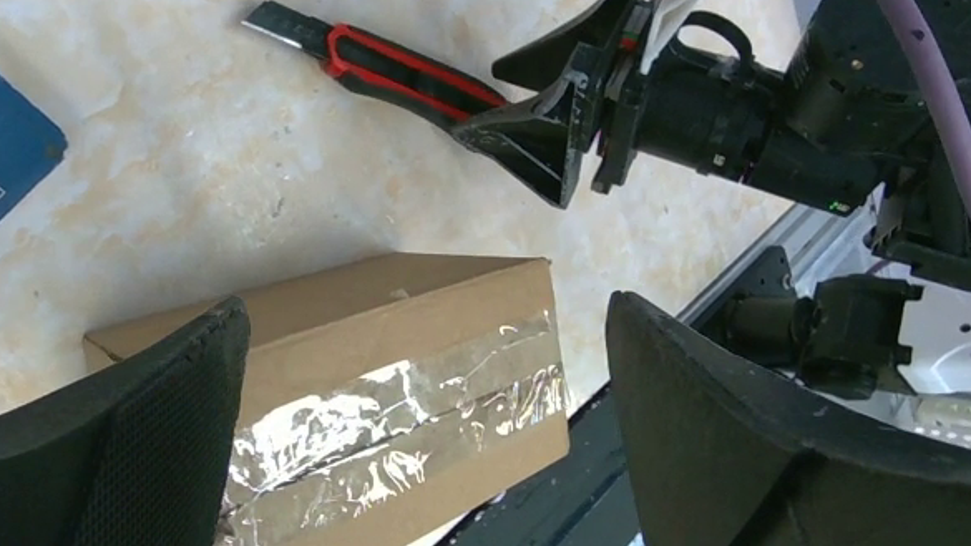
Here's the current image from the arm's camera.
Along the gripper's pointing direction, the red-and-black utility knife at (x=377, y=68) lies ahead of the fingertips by 23 centimeters.
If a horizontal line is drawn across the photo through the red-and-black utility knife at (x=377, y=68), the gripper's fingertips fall below it.
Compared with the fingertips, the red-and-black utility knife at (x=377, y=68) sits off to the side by 3 centimeters left.
